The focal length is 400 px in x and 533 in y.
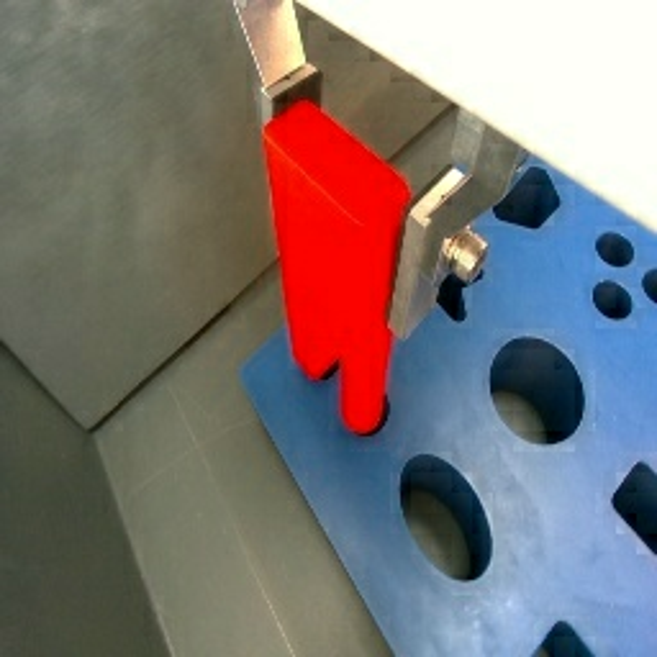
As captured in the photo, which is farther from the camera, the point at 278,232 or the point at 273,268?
the point at 273,268

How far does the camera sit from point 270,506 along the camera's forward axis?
0.781ft

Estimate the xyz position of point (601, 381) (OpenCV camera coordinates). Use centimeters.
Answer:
(13.5, 1.8, 19.1)

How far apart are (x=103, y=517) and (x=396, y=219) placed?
22.1 cm

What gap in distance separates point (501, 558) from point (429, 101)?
274 millimetres

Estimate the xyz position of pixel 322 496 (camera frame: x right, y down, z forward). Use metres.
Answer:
(0.001, 0.058, 0.187)

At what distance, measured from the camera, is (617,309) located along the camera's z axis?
21.6cm

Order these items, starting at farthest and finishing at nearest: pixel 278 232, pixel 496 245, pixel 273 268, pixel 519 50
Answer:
pixel 273 268
pixel 496 245
pixel 278 232
pixel 519 50

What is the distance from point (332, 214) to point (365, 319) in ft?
0.10

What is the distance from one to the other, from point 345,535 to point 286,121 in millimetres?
131

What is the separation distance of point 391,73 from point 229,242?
0.542 ft

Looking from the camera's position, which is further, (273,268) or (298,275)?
(273,268)

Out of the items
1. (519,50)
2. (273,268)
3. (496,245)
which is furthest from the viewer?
(273,268)

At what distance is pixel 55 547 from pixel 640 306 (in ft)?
1.01

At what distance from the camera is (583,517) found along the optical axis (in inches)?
6.67

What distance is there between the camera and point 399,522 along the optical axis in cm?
17.8

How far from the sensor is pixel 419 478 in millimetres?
214

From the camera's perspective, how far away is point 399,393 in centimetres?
20.2

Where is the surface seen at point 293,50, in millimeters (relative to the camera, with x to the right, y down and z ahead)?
(-9, -72, 136)

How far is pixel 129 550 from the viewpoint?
0.778 feet

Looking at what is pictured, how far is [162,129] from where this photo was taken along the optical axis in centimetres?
26.3

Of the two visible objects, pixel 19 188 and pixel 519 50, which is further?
pixel 19 188

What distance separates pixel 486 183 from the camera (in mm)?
103
